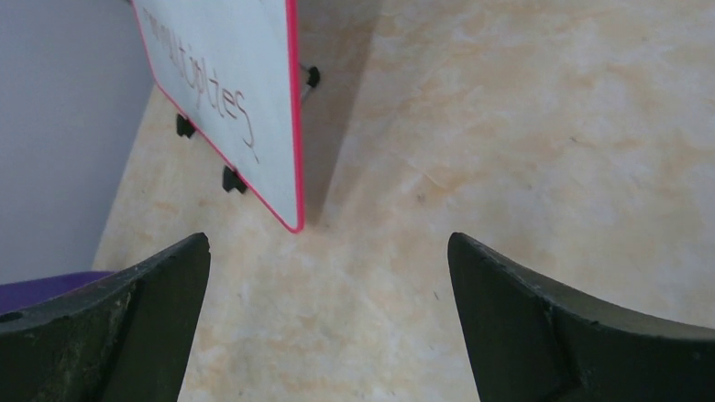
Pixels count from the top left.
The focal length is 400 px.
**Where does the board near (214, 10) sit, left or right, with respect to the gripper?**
Left

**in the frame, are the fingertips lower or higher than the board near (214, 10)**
Lower

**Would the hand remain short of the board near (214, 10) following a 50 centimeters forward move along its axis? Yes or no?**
No

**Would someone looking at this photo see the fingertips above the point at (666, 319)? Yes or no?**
Yes

